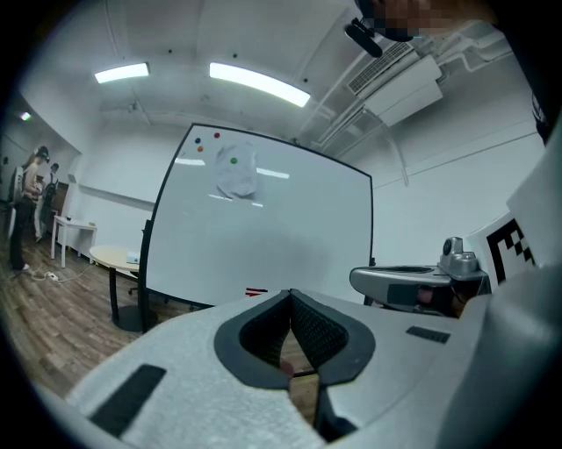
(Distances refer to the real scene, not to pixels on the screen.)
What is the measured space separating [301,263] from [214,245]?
41.0 cm

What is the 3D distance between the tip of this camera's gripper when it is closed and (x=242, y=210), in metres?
0.527

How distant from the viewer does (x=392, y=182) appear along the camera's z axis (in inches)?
54.16

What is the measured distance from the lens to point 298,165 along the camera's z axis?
683 mm

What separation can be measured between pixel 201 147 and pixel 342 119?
6.753ft

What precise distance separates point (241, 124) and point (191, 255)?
104.67 inches

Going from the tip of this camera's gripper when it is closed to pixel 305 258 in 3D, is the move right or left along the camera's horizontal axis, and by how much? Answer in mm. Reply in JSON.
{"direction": "right", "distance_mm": 99}

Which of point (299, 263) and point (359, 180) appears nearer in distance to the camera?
point (299, 263)

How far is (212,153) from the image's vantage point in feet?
1.895

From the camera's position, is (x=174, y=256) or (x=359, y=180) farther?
(x=359, y=180)

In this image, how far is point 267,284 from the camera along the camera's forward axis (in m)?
0.572

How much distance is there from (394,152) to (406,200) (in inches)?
26.80

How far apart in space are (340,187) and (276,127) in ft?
7.252

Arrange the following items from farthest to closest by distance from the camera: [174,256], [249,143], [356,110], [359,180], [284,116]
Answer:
[284,116], [356,110], [359,180], [249,143], [174,256]

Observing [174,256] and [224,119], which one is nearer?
[174,256]

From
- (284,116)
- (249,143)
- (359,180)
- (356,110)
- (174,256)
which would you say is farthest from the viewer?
(284,116)

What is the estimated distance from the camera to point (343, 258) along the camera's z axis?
0.684 m

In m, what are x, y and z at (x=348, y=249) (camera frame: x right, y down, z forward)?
(0.366, 0.139, 0.697)

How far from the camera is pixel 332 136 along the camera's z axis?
1.913 metres

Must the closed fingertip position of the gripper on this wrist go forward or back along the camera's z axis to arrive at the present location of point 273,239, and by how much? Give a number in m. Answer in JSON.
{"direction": "forward", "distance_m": 0.495}

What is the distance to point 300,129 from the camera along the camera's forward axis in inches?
81.39

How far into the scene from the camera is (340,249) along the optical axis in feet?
2.242

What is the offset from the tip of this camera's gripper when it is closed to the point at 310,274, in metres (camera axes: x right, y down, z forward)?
(0.127, 0.196, 0.516)

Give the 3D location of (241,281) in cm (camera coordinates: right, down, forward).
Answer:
(-18.7, 25.0, 54.7)

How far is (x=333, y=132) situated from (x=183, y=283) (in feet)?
8.445

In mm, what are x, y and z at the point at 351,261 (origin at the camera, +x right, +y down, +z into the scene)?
(391, 212, 694)

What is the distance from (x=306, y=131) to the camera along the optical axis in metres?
2.070
